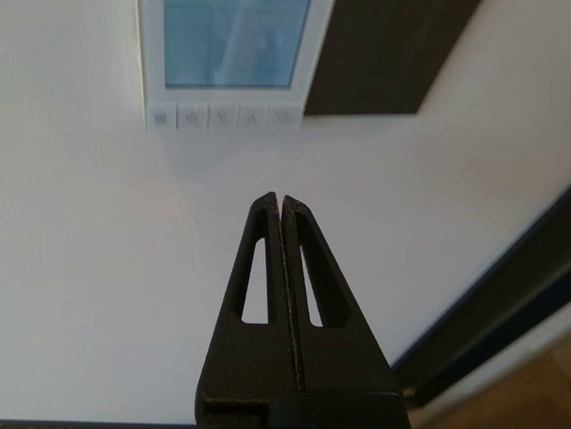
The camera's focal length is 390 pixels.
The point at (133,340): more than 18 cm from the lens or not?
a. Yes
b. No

a.

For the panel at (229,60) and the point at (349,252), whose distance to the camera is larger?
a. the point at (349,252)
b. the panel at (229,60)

a.

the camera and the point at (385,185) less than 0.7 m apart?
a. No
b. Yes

b.

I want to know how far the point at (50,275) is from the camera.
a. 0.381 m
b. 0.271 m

b.

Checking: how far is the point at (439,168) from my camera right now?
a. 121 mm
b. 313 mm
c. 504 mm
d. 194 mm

b.

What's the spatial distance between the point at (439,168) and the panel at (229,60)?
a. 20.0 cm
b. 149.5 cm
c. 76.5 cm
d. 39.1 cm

a.

